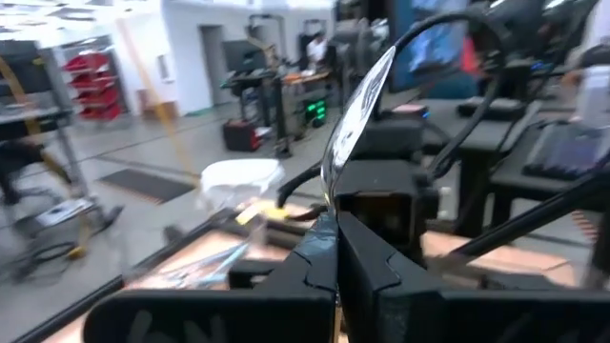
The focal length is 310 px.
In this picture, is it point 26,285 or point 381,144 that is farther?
point 26,285

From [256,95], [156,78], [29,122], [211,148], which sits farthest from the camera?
[156,78]

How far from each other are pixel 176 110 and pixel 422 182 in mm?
6293

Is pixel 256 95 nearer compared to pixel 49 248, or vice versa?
pixel 49 248

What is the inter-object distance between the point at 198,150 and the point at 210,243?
390.9cm

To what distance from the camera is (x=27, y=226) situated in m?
2.643

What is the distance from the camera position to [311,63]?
15.961 feet

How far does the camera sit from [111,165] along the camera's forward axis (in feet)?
13.499

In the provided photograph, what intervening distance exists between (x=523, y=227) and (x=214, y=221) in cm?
65.4

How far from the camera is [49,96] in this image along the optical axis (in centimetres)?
235.7

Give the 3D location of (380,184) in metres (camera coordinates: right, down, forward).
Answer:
(0.043, 0.006, 0.180)

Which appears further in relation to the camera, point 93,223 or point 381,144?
point 93,223

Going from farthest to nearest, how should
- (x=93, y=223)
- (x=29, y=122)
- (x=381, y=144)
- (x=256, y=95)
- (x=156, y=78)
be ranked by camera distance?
(x=156, y=78), (x=256, y=95), (x=93, y=223), (x=29, y=122), (x=381, y=144)

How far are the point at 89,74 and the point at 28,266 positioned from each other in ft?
11.091

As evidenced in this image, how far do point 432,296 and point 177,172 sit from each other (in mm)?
4038

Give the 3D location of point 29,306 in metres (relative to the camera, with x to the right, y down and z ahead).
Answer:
(-1.674, 0.795, 1.843)

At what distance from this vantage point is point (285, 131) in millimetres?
3936

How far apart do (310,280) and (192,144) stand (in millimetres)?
4980

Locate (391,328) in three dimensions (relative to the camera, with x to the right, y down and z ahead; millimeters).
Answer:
(15, 28, 57)

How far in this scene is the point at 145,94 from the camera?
5.520 meters

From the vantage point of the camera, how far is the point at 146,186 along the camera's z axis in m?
3.482

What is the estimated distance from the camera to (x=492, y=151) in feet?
2.390

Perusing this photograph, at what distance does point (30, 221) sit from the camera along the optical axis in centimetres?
269.2
